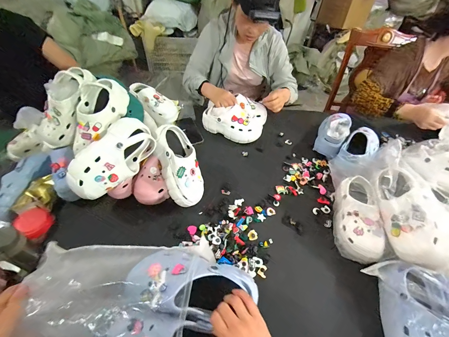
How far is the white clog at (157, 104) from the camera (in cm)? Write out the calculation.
Endpoints: (138, 82), (172, 124)
Actual size: about 22.4 cm
Size in pixels = sqrt((172 - 138)^2 + (124 - 82)^2) = 54 px
Focal length: about 220 px
Depth = focal length * actual size / size in pixels = 220 * 22.4 / 54 = 91.3 cm
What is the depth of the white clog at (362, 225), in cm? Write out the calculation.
Endpoints: (346, 178), (366, 264)
Actual size: about 25.9 cm
Size in pixels = sqrt((366 - 346)^2 + (264 - 178)^2) = 88 px
Depth = focal length * actual size / size in pixels = 220 * 25.9 / 88 = 64.8 cm
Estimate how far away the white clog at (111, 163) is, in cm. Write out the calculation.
Endpoints: (73, 192), (149, 128)
Actual size: about 27.9 cm
Size in pixels = sqrt((149 - 73)^2 + (192 - 128)^2) = 99 px
Depth = focal length * actual size / size in pixels = 220 * 27.9 / 99 = 62.0 cm
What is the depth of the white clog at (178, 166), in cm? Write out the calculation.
Endpoints: (163, 124), (194, 204)
Actual size: about 25.9 cm
Size in pixels = sqrt((194 - 163)^2 + (204 - 124)^2) = 86 px
Depth = focal length * actual size / size in pixels = 220 * 25.9 / 86 = 66.3 cm
